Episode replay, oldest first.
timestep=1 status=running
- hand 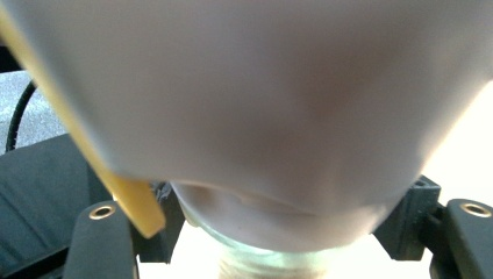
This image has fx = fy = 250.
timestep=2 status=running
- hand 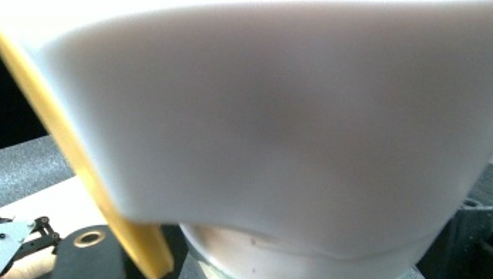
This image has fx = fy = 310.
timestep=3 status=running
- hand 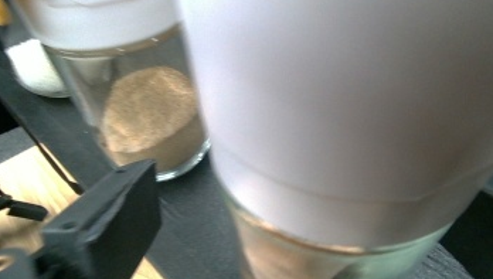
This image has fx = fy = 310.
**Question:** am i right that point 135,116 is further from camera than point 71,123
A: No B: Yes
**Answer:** A

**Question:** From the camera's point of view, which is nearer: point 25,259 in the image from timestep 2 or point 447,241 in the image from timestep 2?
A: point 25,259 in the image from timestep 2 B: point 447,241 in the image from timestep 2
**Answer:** B

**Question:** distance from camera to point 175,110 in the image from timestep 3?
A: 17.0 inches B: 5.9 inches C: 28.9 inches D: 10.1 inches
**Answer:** B

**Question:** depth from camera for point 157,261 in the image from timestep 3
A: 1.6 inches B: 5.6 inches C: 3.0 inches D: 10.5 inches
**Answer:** B

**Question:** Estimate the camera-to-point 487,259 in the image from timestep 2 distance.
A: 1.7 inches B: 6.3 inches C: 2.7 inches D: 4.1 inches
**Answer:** C

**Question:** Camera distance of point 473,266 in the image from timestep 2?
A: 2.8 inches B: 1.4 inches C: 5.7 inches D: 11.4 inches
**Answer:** A

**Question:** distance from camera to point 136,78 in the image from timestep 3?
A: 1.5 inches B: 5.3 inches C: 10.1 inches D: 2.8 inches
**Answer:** B

